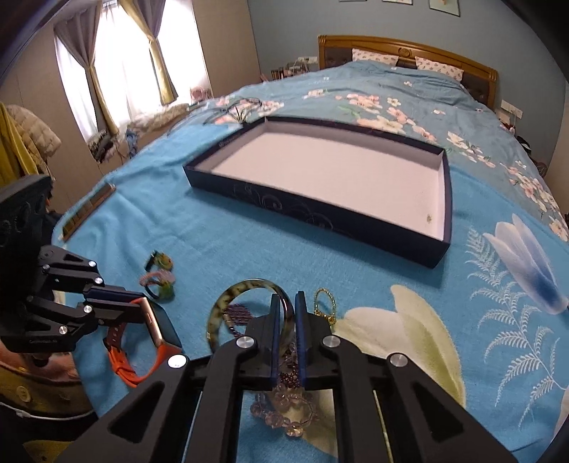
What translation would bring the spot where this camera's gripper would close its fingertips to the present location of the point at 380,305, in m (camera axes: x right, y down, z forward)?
(0.065, 0.005, 0.010)

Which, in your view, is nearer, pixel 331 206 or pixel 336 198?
pixel 331 206

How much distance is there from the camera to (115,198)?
0.296 m

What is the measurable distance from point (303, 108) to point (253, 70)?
8.237 feet

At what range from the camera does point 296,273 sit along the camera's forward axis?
16.6 centimetres

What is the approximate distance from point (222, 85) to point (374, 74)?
1.745m

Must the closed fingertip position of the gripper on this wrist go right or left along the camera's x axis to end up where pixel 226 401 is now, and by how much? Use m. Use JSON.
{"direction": "left", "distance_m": 0.018}

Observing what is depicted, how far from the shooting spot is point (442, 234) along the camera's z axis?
5.91 inches

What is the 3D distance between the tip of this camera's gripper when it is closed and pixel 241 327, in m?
0.037

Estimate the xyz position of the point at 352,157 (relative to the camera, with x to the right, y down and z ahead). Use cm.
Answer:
(8.9, -11.8, 26.3)

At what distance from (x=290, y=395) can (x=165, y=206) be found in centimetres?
25.2

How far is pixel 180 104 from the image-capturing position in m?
1.781

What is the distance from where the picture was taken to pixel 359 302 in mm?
144

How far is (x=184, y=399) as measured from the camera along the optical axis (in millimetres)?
53

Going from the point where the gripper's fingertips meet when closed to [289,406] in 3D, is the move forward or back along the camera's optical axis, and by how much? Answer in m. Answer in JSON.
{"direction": "back", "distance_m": 0.024}

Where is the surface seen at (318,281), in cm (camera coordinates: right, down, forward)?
(2.4, 2.6, 15.9)

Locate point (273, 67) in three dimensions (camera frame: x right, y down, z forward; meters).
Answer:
(-0.159, -2.283, 2.092)

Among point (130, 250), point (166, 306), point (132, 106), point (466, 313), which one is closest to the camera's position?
point (466, 313)

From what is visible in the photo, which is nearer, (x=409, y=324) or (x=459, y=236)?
(x=409, y=324)

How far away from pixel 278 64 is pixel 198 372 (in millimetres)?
3035

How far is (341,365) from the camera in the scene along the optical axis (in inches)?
2.51

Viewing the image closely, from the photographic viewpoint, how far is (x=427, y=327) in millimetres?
121

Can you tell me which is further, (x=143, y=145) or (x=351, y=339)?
(x=143, y=145)

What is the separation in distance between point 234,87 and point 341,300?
2.858 m

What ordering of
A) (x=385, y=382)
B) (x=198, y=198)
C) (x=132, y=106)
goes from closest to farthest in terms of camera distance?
(x=385, y=382) < (x=198, y=198) < (x=132, y=106)

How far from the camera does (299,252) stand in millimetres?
178
